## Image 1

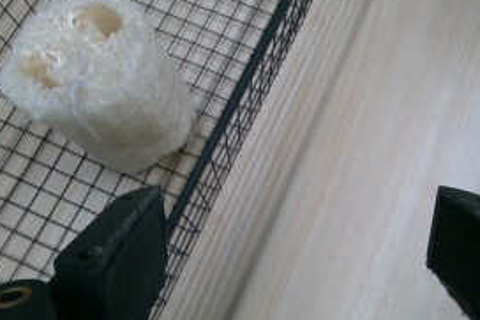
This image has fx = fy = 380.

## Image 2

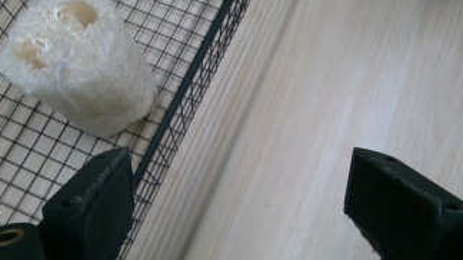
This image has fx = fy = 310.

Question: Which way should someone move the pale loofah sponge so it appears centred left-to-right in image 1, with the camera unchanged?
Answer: right

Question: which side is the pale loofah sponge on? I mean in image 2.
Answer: left

